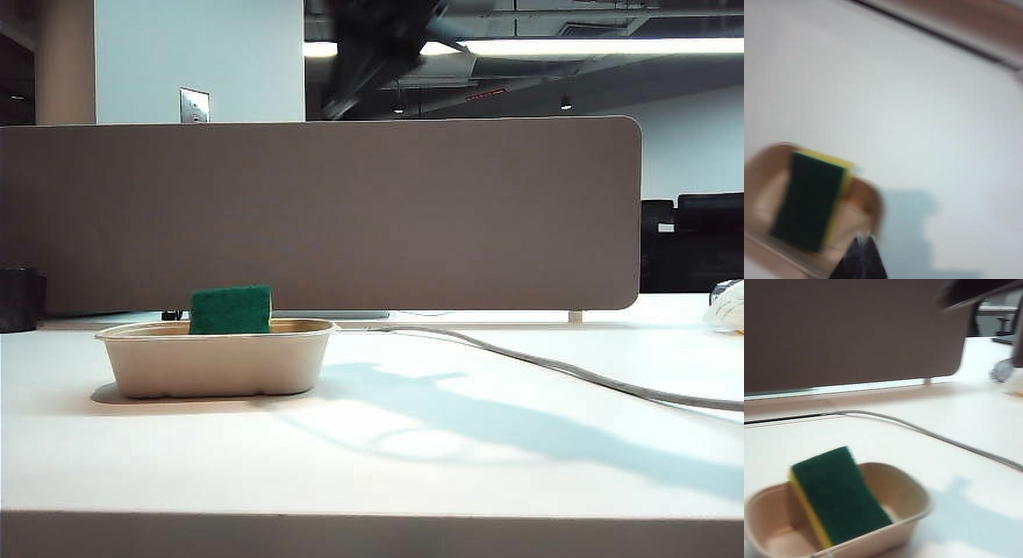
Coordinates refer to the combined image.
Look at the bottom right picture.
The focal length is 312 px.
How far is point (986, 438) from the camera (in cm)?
56.3
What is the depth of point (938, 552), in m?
0.32
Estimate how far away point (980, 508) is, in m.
0.38
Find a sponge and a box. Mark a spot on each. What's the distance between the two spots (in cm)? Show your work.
Sponge: at (838, 494), depth ≈ 30.7 cm
Box: at (897, 534), depth ≈ 29.4 cm
Offset in the image plane ≈ 6.6 cm
Depth offset = 30.7 − 29.4 = 1.3 cm
Distance = √(offset in the image plane² + depth offset²) = √(6.6² + 1.3²) = 6.7 cm
